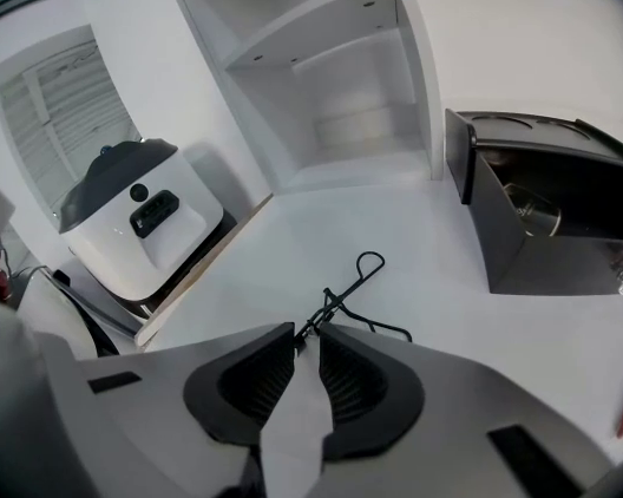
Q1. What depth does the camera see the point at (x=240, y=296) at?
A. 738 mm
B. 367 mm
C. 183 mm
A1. C.

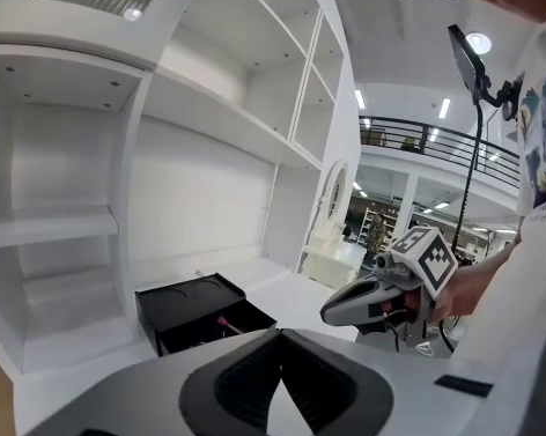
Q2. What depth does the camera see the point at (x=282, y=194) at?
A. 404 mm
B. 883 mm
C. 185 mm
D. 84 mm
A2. B.

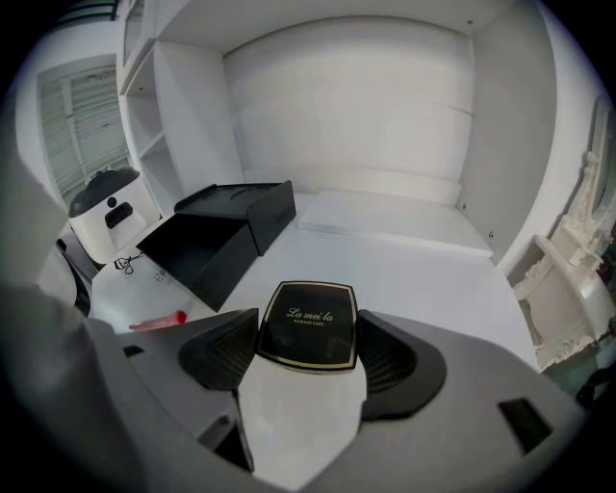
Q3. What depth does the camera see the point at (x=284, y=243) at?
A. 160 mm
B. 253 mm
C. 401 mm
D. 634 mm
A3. B.

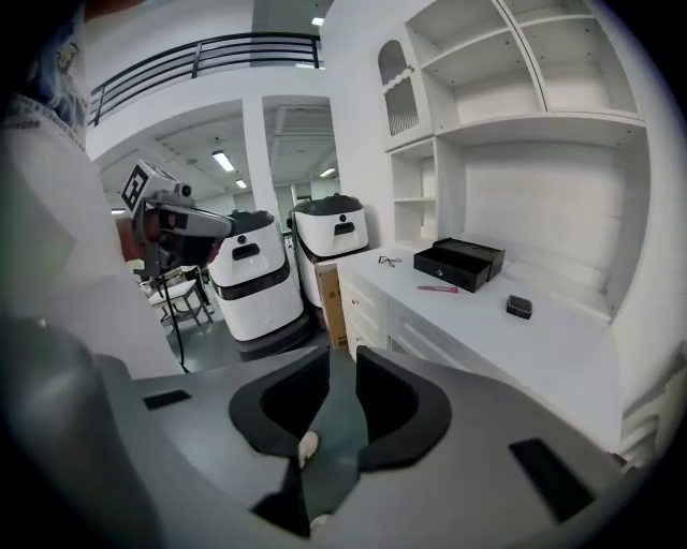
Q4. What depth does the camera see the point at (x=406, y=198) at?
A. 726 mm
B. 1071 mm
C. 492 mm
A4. A.

